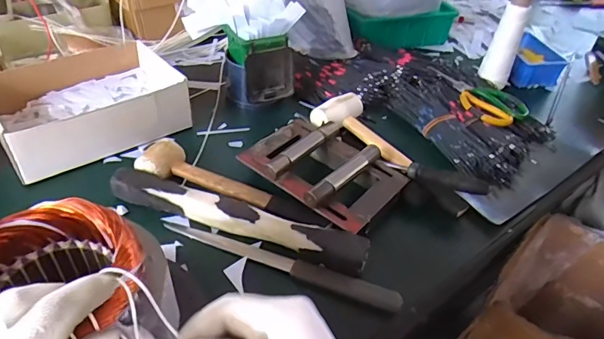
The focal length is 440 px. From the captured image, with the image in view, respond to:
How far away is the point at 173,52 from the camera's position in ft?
2.90

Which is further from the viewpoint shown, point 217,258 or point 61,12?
point 61,12

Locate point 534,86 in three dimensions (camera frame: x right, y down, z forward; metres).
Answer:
(0.456, -0.162, 0.868)

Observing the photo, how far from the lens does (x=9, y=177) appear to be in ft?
1.89

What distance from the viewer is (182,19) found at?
73.7 centimetres

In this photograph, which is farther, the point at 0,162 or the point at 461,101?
the point at 461,101

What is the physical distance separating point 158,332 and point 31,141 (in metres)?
0.36

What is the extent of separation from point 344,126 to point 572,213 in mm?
721

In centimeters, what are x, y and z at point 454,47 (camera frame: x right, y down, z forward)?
(34.5, -27.7, 100.3)

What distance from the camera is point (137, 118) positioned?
24.23 inches

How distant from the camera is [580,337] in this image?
115.2 cm

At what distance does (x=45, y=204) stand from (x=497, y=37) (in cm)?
76.9

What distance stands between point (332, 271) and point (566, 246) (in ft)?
2.73

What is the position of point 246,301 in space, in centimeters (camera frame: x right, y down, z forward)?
(-3.5, 8.4, 28.3)

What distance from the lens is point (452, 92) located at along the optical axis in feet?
2.48

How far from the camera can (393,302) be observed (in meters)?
0.47

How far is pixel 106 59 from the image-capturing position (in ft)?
2.41

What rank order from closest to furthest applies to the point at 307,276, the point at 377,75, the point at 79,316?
the point at 79,316, the point at 307,276, the point at 377,75

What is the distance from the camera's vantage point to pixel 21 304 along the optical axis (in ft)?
0.77

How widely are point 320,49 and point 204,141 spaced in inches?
11.60

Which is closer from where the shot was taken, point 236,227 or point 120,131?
point 236,227

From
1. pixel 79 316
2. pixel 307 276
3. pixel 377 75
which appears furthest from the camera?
pixel 377 75

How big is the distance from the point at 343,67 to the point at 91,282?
62.6 centimetres
